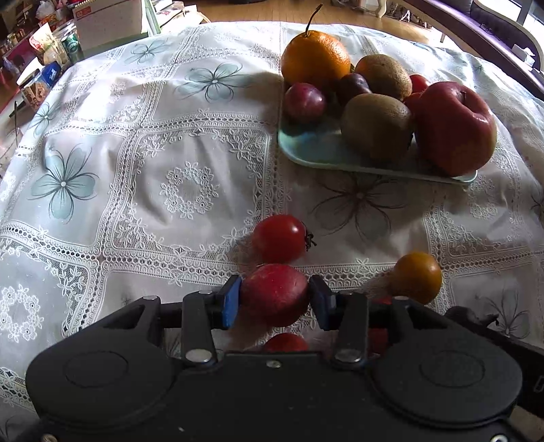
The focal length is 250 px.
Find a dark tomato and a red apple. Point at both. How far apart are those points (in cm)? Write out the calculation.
Dark tomato: at (280, 238), depth ~ 16.2 cm
Red apple: at (456, 128), depth ~ 13.5 cm
Difference in the image plane ~ 14.5 cm
Depth difference = 16.2 - 13.5 = 2.7 cm
Straight-line distance = sqrt(difference in the image plane**2 + depth difference**2) = sqrt(14.5**2 + 2.7**2) = 14.7 cm
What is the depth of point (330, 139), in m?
0.20
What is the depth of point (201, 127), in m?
0.19
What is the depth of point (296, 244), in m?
0.16
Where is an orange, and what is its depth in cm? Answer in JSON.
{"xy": [416, 275], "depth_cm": 14.2}
